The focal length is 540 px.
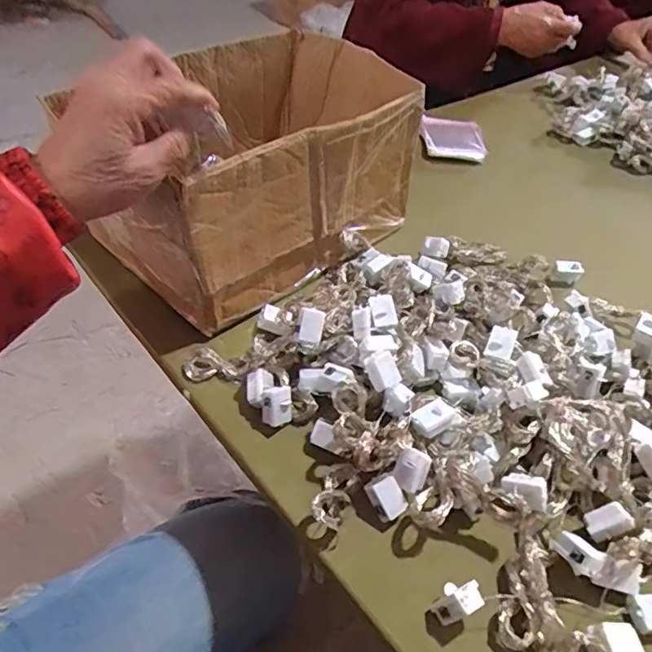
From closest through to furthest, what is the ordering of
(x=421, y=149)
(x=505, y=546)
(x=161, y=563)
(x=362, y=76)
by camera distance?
1. (x=505, y=546)
2. (x=161, y=563)
3. (x=362, y=76)
4. (x=421, y=149)

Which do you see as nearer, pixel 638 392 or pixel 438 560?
pixel 438 560

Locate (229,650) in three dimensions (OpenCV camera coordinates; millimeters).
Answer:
(-85, 286, 477)

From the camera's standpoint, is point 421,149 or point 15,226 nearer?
point 15,226

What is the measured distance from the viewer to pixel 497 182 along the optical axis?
0.71 metres

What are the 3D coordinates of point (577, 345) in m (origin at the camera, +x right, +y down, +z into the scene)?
(0.208, 0.016, 0.449)

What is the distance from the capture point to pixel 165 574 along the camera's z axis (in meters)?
0.42

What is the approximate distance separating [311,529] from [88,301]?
1.07 m

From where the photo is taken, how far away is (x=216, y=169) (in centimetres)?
38.7

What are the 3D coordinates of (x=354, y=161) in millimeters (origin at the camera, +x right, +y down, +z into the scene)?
(26, -147, 486)

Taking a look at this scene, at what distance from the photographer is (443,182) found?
695 millimetres

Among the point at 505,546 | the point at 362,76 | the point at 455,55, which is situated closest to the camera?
the point at 505,546

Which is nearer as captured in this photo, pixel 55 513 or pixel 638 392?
pixel 638 392

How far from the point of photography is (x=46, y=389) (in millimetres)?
1206

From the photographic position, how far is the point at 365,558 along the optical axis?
0.34 metres

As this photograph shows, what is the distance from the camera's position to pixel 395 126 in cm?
50.4

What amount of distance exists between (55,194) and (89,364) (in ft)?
3.31

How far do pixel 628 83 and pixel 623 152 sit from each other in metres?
0.24

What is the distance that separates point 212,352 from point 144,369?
855 millimetres

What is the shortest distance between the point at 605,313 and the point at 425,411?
9.32 inches

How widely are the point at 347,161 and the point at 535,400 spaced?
0.25m

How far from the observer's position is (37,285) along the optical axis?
11.95 inches

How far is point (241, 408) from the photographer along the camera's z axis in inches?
16.52
